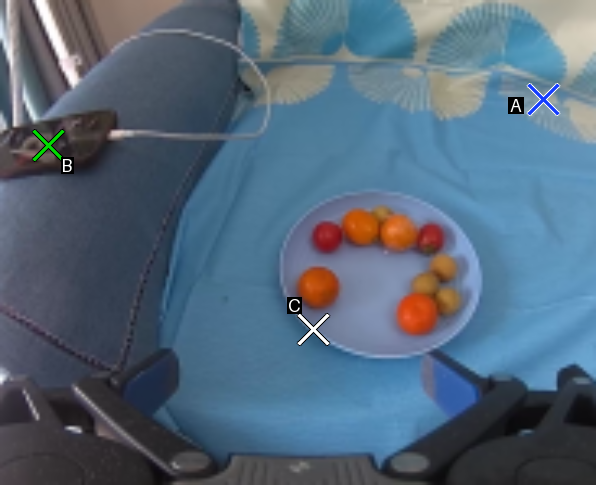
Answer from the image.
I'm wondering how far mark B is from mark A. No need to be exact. Mark B lies at a distance from mark A of about 30 inches.
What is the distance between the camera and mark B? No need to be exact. Mark B lies at roughly 11 inches from the camera.
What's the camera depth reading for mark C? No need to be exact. From where the picture was taken, mark C is about 12 inches away.
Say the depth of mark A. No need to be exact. The z-distance from the camera to mark A is 22 inches.
